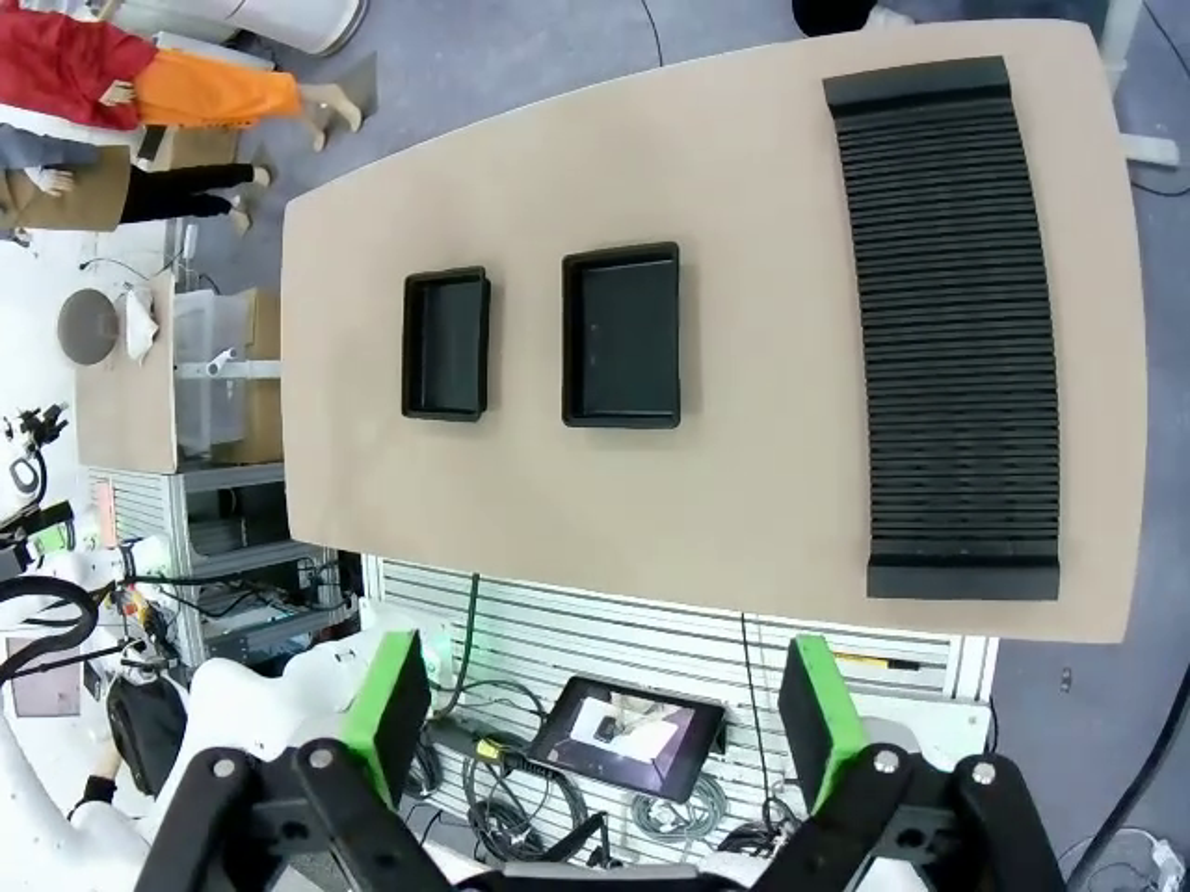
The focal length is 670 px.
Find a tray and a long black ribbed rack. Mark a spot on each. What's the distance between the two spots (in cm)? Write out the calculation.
Tray: pixel (621, 381), depth: about 72.1 cm
Long black ribbed rack: pixel (936, 168), depth: about 50.7 cm
Gap in the image plane: about 33.2 cm
Depth gap = 72.1 - 50.7 = 21.4 cm
Distance = sqrt(gap in the image plane^2 + depth gap^2) = sqrt(33.2^2 + 21.4^2) = 39.5 cm
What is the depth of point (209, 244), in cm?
278.1
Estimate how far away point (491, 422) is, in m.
0.82
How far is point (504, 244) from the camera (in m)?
0.79
